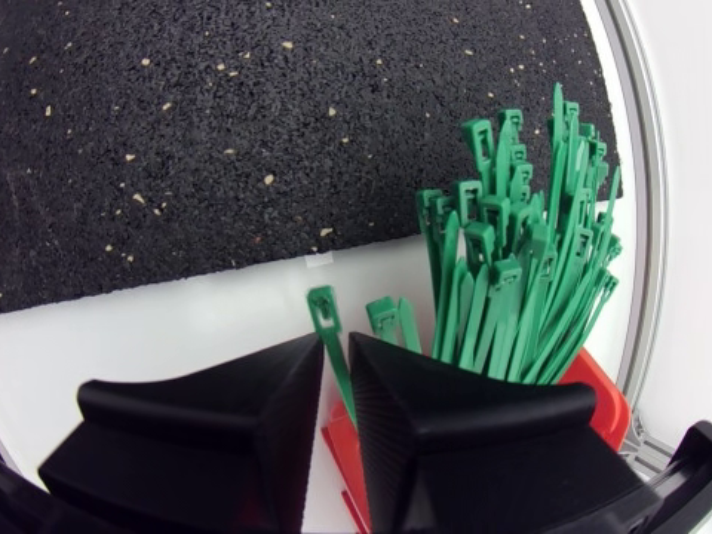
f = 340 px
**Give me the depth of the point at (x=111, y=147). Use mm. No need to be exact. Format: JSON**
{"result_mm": 121}

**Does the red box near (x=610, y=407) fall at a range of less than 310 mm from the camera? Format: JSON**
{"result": true}

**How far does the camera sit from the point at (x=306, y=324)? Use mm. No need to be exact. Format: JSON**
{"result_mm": 181}

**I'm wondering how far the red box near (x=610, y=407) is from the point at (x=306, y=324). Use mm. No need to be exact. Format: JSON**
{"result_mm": 177}

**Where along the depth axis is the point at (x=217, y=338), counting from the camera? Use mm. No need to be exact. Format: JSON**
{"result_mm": 165}

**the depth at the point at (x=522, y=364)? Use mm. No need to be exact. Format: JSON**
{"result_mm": 134}

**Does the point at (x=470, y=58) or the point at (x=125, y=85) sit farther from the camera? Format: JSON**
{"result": "point at (x=470, y=58)"}

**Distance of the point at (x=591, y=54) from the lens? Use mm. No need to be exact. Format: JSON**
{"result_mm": 222}

